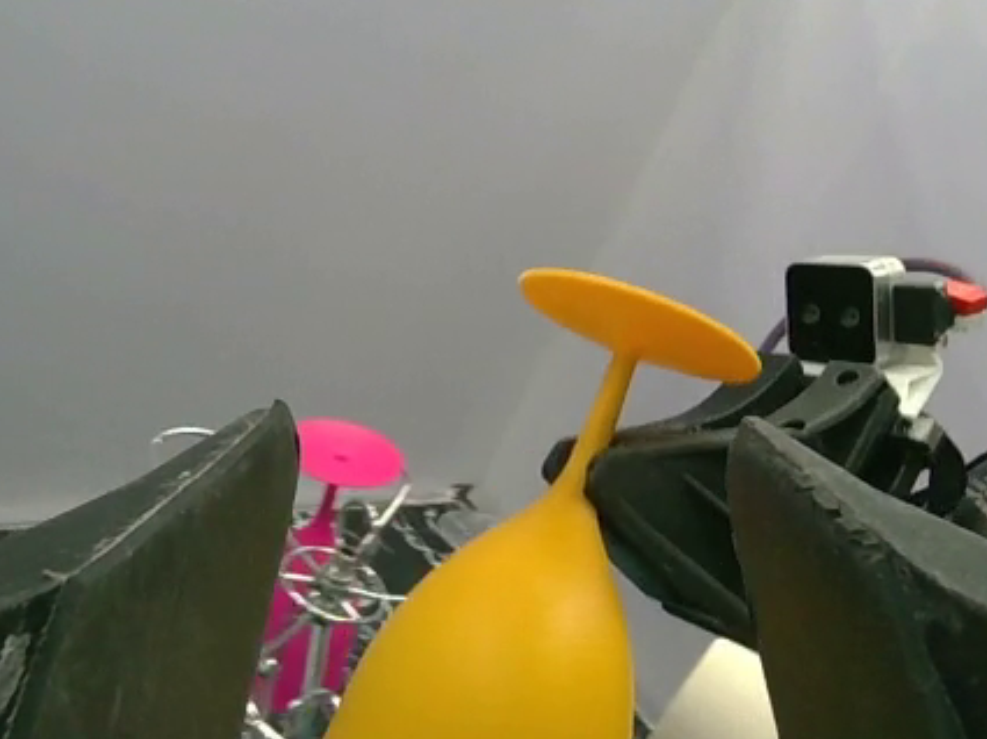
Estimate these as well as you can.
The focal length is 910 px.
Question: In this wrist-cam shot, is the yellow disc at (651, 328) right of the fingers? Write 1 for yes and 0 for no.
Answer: 1

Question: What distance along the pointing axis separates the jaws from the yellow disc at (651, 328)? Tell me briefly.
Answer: 3.0 inches.

